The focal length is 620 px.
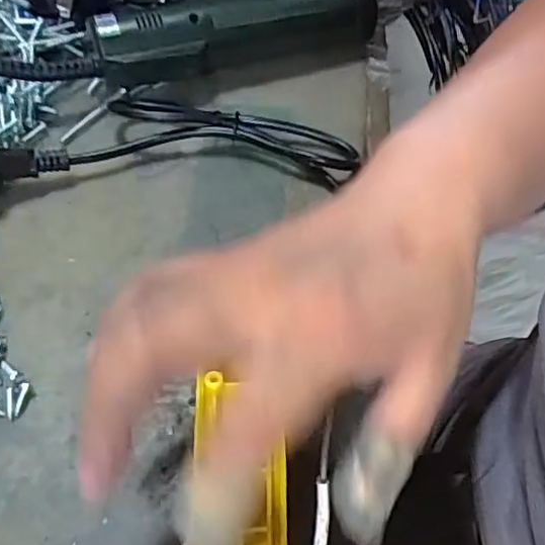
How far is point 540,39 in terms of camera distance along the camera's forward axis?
0.293 metres

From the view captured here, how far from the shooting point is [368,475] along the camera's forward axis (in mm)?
176

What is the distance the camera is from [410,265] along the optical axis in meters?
0.195

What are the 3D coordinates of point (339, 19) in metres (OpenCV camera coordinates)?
(0.046, -0.164, 0.420)

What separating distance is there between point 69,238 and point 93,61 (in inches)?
4.55

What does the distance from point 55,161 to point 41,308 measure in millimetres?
90

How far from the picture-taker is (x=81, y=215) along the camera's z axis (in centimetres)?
34.9

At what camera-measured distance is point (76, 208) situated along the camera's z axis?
0.353 metres

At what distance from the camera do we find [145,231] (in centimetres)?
33.7

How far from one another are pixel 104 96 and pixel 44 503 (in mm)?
260

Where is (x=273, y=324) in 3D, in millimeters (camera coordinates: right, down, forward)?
(1, 16, 180)

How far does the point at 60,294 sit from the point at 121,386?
15.9 cm

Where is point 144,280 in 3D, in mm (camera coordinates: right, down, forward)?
(-43, 4, 220)

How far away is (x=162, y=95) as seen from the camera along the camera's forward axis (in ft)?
1.340

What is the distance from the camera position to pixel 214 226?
1.122 feet

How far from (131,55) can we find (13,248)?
136 millimetres

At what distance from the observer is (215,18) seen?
0.394 metres
